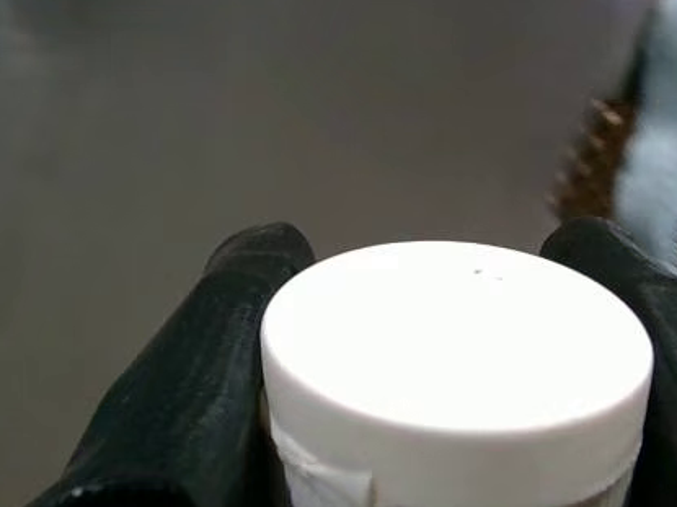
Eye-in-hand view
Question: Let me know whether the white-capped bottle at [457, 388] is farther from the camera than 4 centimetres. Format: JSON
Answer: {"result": true}

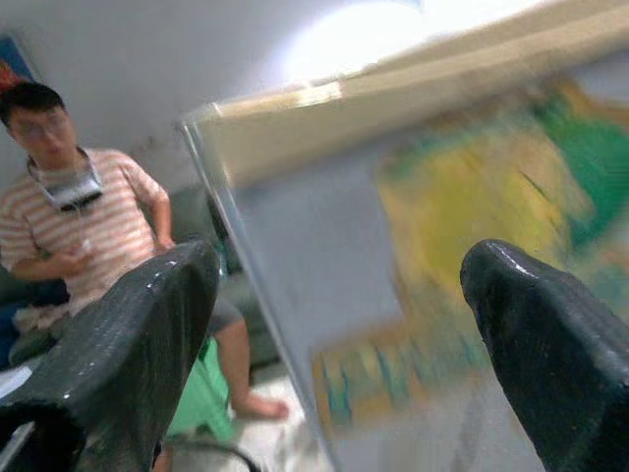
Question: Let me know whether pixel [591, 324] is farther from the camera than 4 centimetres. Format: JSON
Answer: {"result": true}

